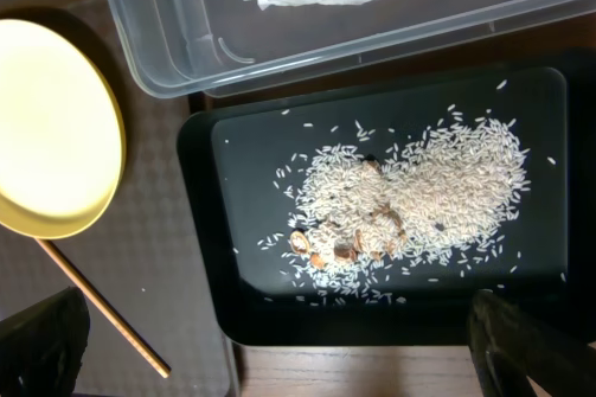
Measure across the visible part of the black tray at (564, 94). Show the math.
True size: about 19.4 cm
Edge pixels: (400, 81), (407, 344)
Apparent size = sqrt((407 - 400)^2 + (344 - 81)^2) = 263 px
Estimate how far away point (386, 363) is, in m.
0.33
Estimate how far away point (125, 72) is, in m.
0.31
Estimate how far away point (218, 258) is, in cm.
31.7
